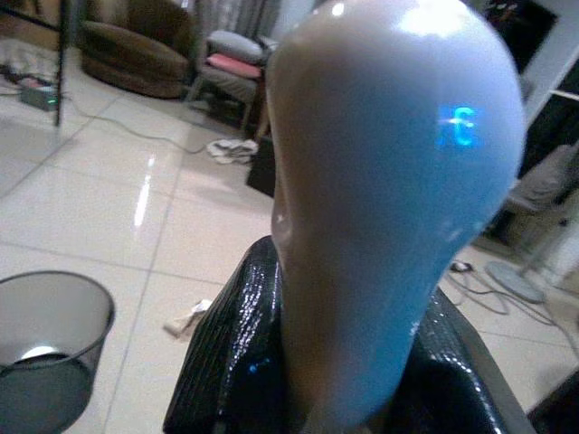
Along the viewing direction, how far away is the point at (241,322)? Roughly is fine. 6 centimeters
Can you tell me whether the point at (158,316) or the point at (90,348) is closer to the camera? the point at (90,348)
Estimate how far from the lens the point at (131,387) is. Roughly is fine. 84 centimeters
